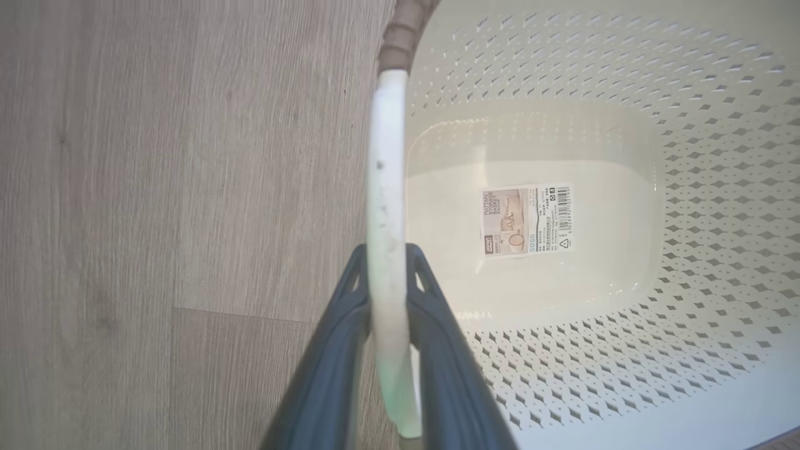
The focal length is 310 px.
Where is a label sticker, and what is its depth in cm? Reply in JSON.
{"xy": [526, 214], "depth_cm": 26.8}
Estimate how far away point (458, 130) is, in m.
0.251
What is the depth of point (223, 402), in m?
0.278
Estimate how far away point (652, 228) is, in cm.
26.0
